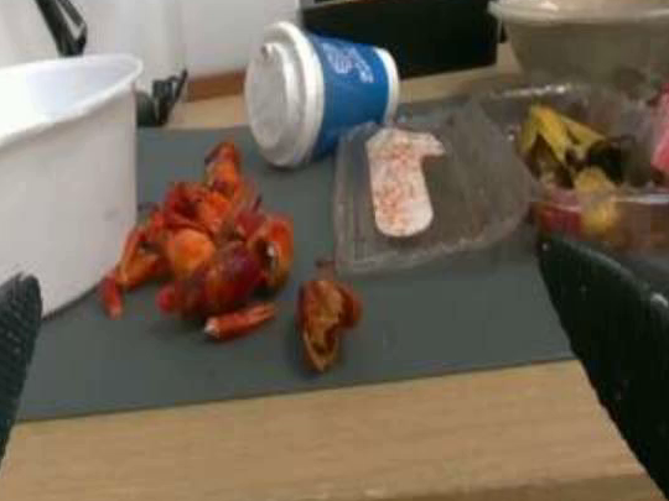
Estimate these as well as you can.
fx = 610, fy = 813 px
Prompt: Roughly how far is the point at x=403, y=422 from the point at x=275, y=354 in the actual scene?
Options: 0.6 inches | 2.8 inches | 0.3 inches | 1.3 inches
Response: 2.8 inches

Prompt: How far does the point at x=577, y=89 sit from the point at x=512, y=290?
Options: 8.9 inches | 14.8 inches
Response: 8.9 inches

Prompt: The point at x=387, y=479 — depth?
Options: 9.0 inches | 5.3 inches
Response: 9.0 inches

